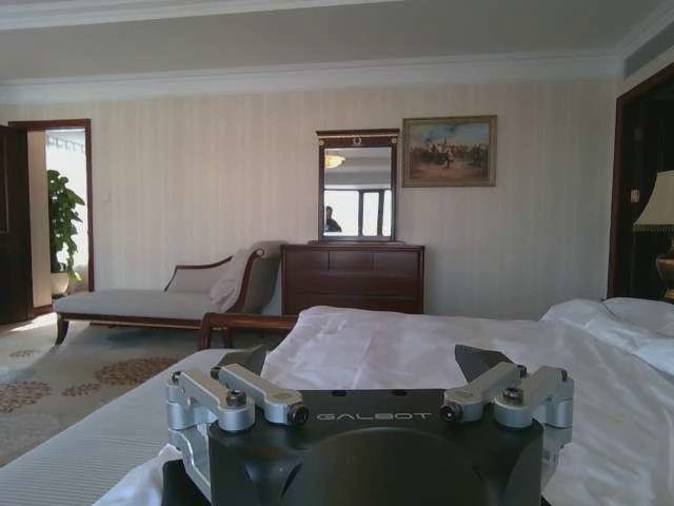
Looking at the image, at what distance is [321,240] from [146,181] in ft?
6.020

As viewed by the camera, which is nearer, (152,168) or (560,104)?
(560,104)

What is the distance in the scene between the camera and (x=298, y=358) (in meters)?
1.158

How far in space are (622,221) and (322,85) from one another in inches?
108.51

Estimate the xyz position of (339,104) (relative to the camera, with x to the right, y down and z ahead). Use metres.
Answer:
(0.009, -1.380, 3.716)

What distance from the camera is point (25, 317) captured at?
4.311 meters

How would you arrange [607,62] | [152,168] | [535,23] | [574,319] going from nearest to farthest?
1. [574,319]
2. [535,23]
3. [607,62]
4. [152,168]

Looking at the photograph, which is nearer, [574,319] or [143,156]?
[574,319]

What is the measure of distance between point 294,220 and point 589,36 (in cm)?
276.8

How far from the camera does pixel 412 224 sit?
3681mm

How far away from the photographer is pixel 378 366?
1051 millimetres

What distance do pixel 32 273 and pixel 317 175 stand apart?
327.9 cm

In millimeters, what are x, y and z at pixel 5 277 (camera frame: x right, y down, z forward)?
(-3342, 190, 4133)

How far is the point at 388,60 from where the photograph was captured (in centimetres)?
358.9

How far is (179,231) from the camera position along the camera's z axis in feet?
13.147

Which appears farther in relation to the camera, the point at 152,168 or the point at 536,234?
the point at 152,168

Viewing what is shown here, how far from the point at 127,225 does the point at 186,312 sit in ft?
4.671

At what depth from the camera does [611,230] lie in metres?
3.362

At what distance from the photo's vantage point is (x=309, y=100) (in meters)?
3.754

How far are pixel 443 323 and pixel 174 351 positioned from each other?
8.103ft

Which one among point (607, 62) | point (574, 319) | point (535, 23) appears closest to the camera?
point (574, 319)

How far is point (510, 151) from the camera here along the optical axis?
138.57 inches

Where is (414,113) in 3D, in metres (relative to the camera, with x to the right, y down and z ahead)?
(0.663, -1.272, 3.623)
